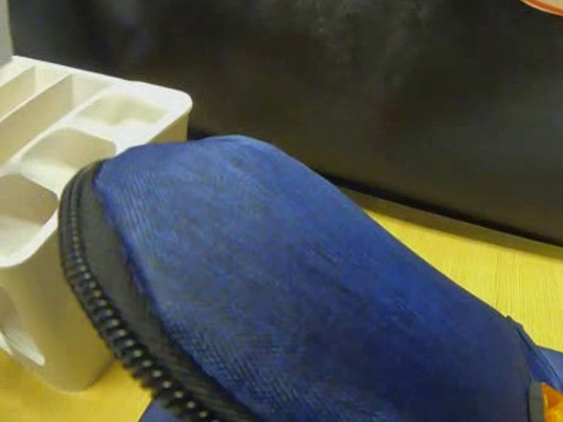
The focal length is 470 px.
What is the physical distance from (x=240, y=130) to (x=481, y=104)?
30.9 cm

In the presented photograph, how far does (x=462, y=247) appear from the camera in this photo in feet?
1.67

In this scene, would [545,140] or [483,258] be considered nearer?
[545,140]

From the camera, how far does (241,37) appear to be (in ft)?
1.73

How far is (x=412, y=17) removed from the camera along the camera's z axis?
429mm

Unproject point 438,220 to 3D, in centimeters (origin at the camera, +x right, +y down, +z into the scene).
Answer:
(20.1, 1.4, 55.9)

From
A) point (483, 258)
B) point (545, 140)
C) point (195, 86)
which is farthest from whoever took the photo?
point (195, 86)

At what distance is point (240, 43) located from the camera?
53.1 cm

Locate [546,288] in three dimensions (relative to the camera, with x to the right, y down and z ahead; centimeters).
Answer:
(28.8, 10.4, 43.9)

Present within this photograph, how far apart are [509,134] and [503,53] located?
0.11 metres

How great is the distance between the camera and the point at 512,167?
0.47 m

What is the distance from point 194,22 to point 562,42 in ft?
1.47

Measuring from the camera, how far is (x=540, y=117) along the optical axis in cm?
42.4

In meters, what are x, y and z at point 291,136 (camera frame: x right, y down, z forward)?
(0.009, -0.103, 0.570)

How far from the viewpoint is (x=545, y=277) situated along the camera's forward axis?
45.8 centimetres

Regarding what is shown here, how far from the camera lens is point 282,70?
1.728 feet

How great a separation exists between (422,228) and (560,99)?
0.797 ft

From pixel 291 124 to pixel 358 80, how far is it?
10.8 centimetres

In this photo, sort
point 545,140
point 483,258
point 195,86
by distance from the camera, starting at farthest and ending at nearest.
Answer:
point 195,86, point 483,258, point 545,140

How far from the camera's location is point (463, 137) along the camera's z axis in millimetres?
476

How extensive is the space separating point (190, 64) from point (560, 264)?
567 mm

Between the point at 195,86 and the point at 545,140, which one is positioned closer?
the point at 545,140
